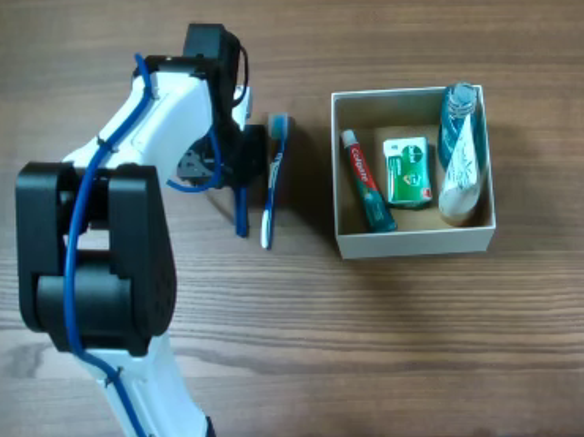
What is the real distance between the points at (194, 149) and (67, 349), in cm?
30.4
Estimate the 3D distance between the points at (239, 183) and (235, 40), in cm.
16.9
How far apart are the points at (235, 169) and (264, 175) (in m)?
0.034
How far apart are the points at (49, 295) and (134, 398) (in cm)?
12.7
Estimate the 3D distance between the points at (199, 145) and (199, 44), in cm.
10.6
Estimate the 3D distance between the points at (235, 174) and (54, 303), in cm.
36.3
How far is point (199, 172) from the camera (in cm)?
84.1
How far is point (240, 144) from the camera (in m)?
0.818
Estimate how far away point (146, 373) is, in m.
0.556
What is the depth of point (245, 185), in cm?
86.0
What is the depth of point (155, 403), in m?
0.587
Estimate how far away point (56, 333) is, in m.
0.510
